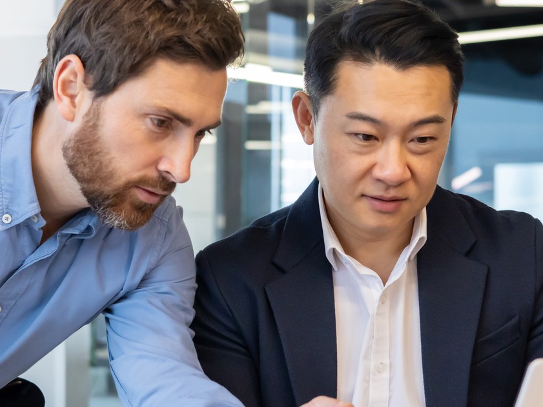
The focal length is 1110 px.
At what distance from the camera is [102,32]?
1.62 m

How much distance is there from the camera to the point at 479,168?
15.6ft

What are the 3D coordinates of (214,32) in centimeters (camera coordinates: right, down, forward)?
(-8, -25, 162)

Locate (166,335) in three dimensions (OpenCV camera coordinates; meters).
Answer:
(-0.16, 0.20, 1.63)

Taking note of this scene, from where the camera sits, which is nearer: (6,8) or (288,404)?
(288,404)

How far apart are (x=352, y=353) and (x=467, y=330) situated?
0.66ft

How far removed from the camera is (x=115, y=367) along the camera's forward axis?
1673 mm

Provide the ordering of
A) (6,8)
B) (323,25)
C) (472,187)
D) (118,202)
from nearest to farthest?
1. (118,202)
2. (323,25)
3. (6,8)
4. (472,187)

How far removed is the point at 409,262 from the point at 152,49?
591mm

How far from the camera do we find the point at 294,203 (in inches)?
74.7

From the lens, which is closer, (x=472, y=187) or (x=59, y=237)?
(x=59, y=237)

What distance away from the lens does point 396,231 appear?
1.87m

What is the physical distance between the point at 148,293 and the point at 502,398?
59 cm

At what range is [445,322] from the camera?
5.72 ft

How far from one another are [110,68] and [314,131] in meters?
0.41

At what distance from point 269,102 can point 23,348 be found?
2.34 m

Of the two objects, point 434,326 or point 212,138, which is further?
point 212,138

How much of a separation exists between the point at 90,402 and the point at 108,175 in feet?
7.65

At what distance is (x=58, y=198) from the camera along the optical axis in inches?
65.9

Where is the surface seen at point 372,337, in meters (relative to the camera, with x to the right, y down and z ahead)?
(0.17, 0.22, 1.81)

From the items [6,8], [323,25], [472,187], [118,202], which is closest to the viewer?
[118,202]

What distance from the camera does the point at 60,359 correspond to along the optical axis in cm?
363

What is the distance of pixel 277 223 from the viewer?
1.92 m
